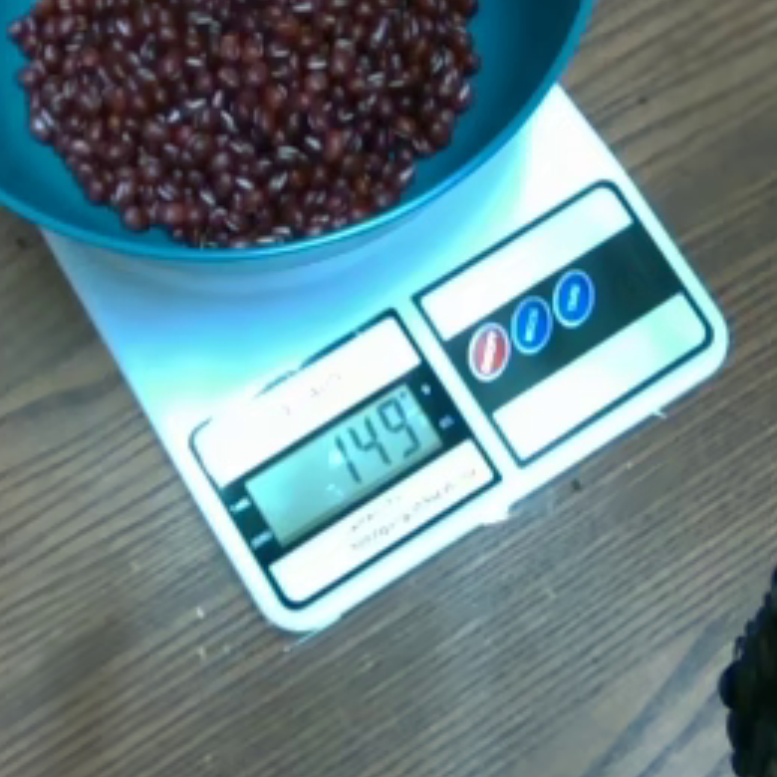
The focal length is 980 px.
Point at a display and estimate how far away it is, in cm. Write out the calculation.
Position in the image: (348, 461)
Opposite edges: (265, 515), (423, 413)
Size in pixels = sqrt((423 - 265)**2 + (515 - 413)**2) = 188 px
Real size ~ 5.1 cm
Distance = focal length * real size / size in pixels = 980 * 5.1 / 188 = 26.6 cm
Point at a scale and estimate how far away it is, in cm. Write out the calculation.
Position in the image: (384, 384)
Opposite edges: (165, 444), (627, 174)
Size in pixels = sqrt((627 - 165)**2 + (444 - 174)**2) = 535 px
Real size ~ 15.1 cm
Distance = focal length * real size / size in pixels = 980 * 15.1 / 535 = 27.7 cm
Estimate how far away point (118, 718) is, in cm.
26.5
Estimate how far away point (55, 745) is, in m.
0.264
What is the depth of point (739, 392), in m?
0.282
